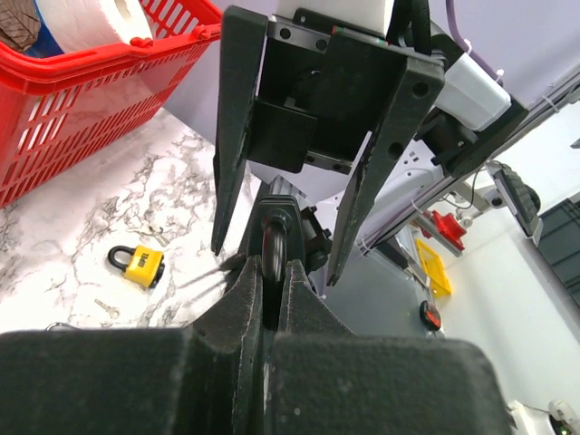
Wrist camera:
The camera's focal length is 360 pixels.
Is the point at (546, 368) farther from the camera than the point at (390, 227)? (Y/N) Y.
Is the point at (361, 247) farther from the camera than the point at (472, 288)? (Y/N) N.
Is the point at (179, 33) farther from the camera than the point at (555, 365)? (Y/N) N.
What is the depth value of the point at (487, 273)? Answer in a sentence. Relative to the camera, the point at (487, 273) sits at a depth of 9.0ft.
How far is it from the point at (546, 368) over to the point at (361, 247)? Answer in a sentence. In the real scene, the point at (546, 368) and the point at (361, 247) are separated by 6.1ft, point to point.
How far would I have to move to get from the point at (472, 288) to the point at (555, 365) in a straight line? Answer in a sentence. Measured point to point, the point at (472, 288) and the point at (555, 365) are 2.8ft apart.
